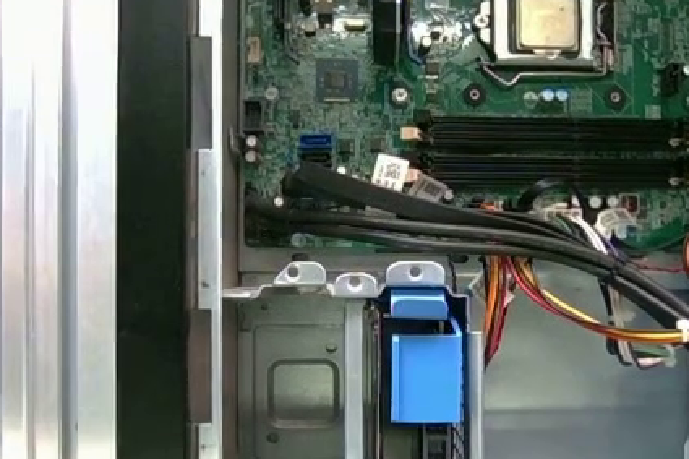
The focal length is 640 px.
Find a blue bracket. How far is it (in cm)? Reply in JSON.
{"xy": [425, 360], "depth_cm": 18.9}
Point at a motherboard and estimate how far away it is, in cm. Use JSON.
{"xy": [464, 38], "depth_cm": 33.4}
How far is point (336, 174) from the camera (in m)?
0.270
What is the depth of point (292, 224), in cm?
29.1
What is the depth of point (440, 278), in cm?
18.9
